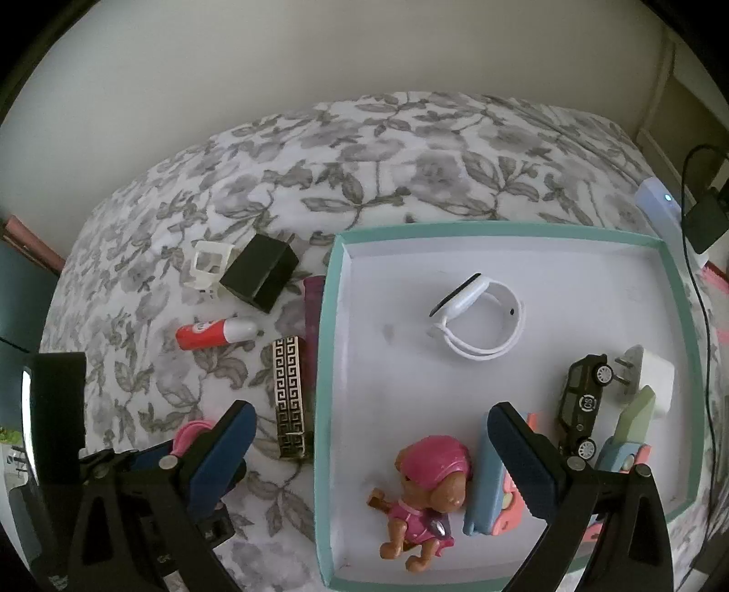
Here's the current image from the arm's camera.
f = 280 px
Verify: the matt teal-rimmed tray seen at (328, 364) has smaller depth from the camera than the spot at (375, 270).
Yes.
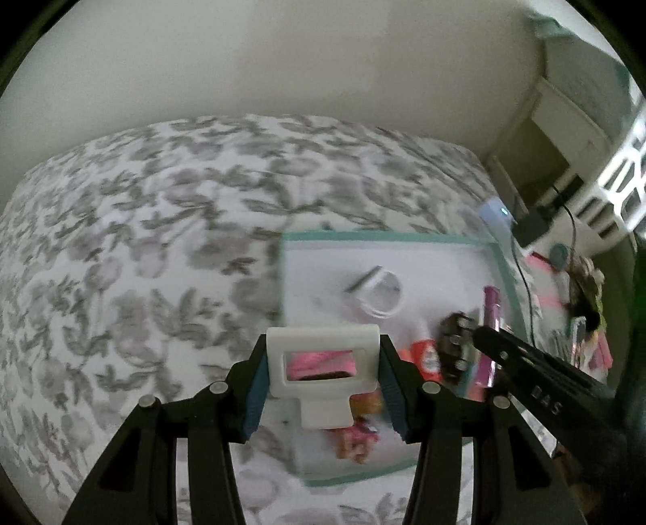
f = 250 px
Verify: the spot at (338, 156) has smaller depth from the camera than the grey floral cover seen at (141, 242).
No.
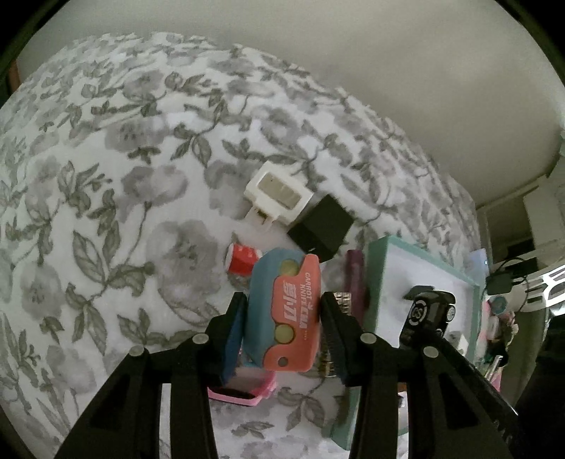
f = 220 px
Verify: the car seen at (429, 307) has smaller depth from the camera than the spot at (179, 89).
Yes.
